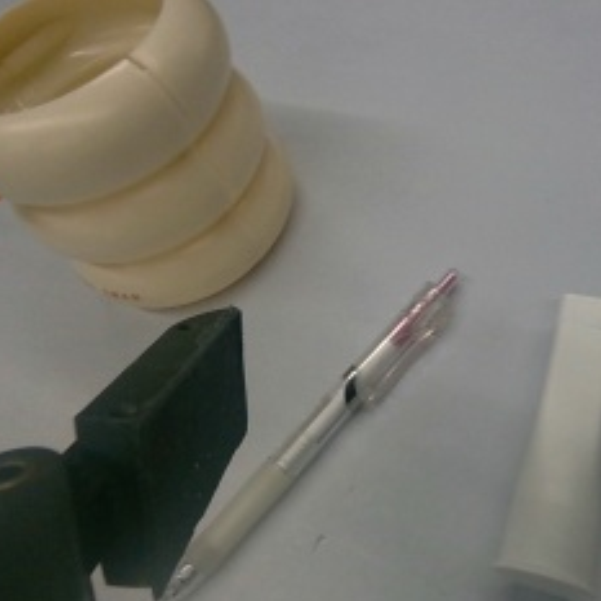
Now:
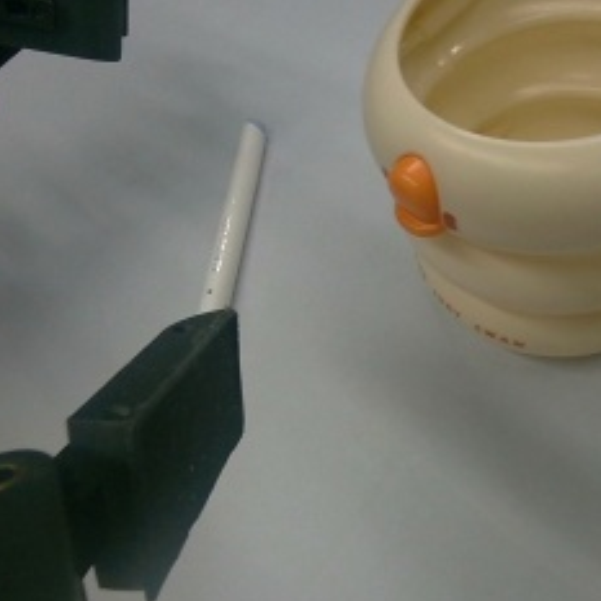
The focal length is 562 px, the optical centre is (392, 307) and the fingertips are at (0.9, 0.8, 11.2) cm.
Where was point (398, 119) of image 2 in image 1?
out of view
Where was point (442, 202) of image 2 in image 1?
out of view
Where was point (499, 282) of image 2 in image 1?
[72, 237]
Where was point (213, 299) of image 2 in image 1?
out of view
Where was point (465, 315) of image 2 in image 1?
[95, 284]
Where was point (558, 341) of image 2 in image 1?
[163, 289]
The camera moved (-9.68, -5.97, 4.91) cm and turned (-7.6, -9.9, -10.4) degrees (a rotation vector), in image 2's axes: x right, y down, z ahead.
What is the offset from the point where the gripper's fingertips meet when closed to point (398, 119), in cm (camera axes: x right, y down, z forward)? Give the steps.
Match in image 1: out of view, so can't triangulate
Depth: about 13.5 cm
Right of the camera = (x - centre x) * depth / focal length = (398 - 392) * 13.5 / 562 = 0.1 cm
Down from the camera = (y - centre y) * depth / focal length = (119 - 307) * 13.5 / 562 = -4.5 cm
From the fingertips = (right, down, depth) - fingertips = (0.1, -4.5, 13.5) - (0.9, 0.8, 11.2) = (-0.8, -5.3, 2.3) cm
If I closed now, would that point be between the fingertips? no
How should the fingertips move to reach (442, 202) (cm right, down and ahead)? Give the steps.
Match in image 1: out of view, so can't triangulate
Depth: about 12.9 cm
Right of the camera = (x - centre x) * depth / focal length = (442 - 392) * 12.9 / 562 = 1.1 cm
Down from the camera = (y - centre y) * depth / focal length = (202 - 307) * 12.9 / 562 = -2.4 cm
From the fingertips = (right, down, depth) - fingertips = (1.1, -2.4, 12.9) - (0.9, 0.8, 11.2) = (0.2, -3.2, 1.7) cm
If I closed now, would that point be between the fingertips? no
